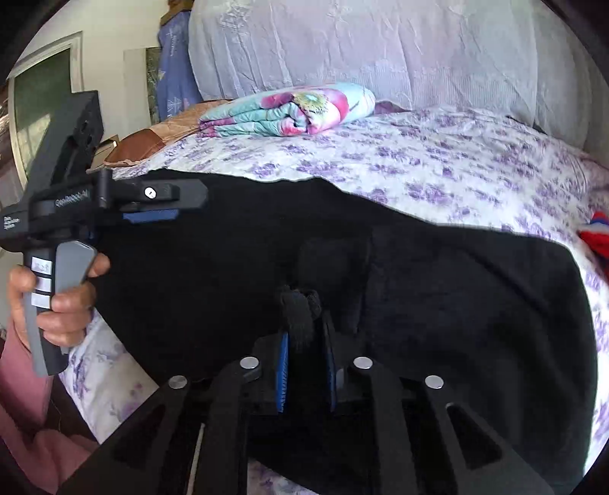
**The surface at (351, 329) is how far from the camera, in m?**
Somewhere near 0.125 m.

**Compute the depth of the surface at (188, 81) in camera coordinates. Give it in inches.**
About 36.6 in from the camera.

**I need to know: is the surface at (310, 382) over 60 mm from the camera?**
Yes.

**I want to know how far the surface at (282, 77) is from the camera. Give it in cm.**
75.3 cm from the camera.

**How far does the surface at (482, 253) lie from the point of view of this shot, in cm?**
Maybe 15.3 cm.

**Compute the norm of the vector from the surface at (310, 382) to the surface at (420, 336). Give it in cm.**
I get 6.5 cm.

